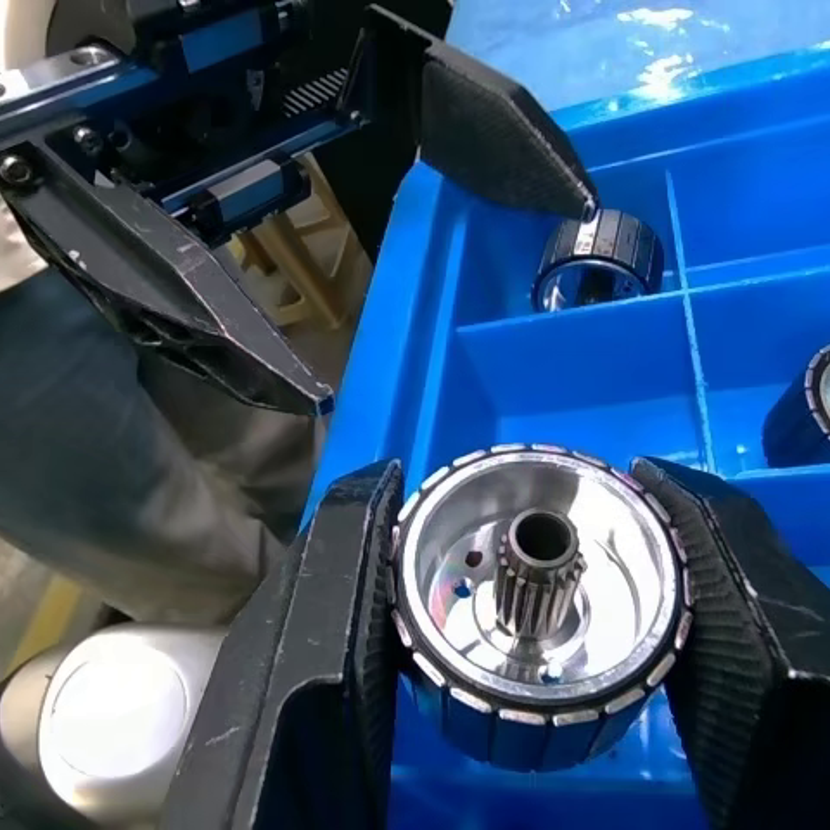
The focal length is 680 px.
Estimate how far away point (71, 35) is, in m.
0.127
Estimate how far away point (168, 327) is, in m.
0.114
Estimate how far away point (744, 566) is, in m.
0.069
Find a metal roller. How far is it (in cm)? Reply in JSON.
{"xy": [543, 606], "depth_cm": 7.2}
